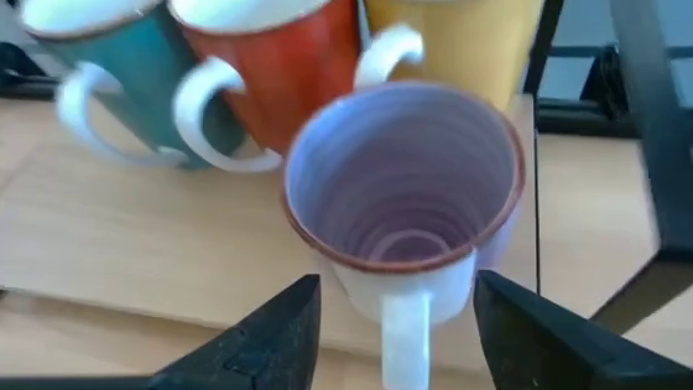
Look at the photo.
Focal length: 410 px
Reading the image from its right edge, does the orange mug at (277, 48) come later than the yellow mug at (475, 32)?

Yes

Would denying that the orange mug at (277, 48) is to the right of the yellow mug at (475, 32) be a mistake?

No

